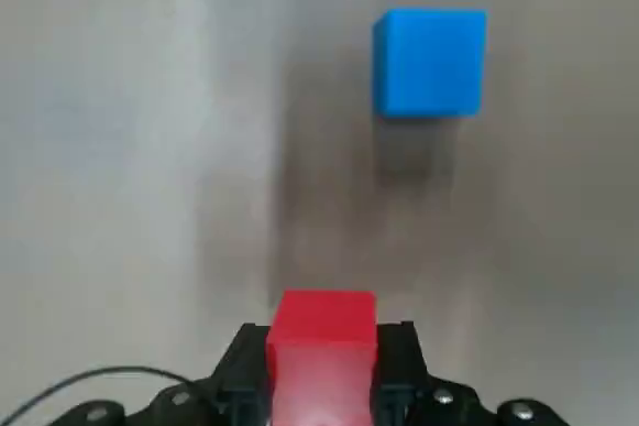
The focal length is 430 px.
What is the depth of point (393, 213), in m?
0.201
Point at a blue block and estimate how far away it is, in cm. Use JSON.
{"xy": [429, 62], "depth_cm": 15.1}
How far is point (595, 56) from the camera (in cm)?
19.3
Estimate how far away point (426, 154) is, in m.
0.196
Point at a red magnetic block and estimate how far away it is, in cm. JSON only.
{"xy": [322, 370], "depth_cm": 12.2}
